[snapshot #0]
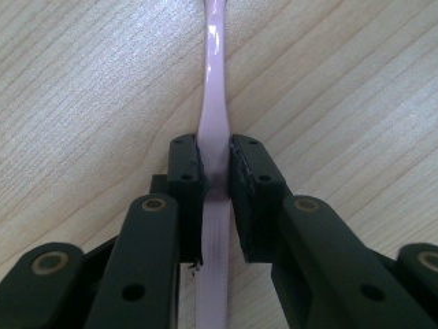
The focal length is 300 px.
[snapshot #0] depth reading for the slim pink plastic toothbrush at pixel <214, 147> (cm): 9.5
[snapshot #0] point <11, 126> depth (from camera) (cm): 10.1
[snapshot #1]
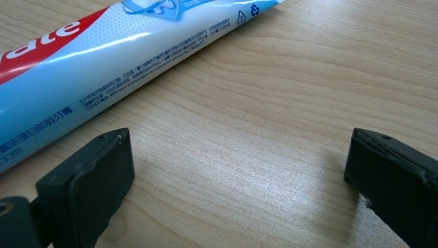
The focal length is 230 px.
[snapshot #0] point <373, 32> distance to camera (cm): 10.5
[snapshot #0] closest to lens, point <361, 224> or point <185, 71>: point <185, 71>
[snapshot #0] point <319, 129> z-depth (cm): 11.2
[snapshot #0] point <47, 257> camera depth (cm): 5.9
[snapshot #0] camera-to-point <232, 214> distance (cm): 10.3
